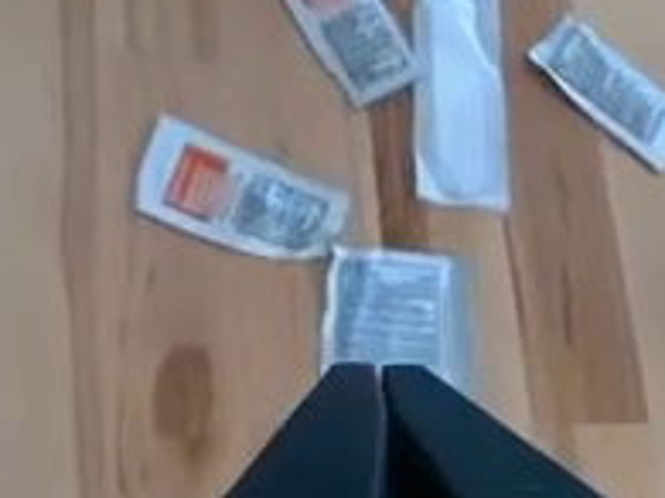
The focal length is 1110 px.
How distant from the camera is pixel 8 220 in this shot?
301mm

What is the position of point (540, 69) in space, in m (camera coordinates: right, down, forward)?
(0.073, -0.063, 0.390)

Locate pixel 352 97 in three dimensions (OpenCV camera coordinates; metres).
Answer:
(0.006, -0.049, 0.357)

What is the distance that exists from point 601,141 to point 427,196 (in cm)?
7.6

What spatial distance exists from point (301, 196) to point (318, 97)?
36 mm

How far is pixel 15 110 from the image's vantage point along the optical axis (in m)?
0.312

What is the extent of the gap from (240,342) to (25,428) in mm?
65

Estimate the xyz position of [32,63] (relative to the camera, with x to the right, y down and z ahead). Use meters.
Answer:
(-0.088, -0.055, 0.319)

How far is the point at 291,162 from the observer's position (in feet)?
1.120

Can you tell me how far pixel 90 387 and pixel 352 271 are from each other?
0.088 m

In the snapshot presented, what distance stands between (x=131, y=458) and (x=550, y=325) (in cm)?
14.3

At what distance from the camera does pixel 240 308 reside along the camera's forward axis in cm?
32.0

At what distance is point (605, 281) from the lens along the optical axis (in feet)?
1.220

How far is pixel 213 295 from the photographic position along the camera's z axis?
317mm

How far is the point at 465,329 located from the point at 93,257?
0.382 ft

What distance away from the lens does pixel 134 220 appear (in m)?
0.315

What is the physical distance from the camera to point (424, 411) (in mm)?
93

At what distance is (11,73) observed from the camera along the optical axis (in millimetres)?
315
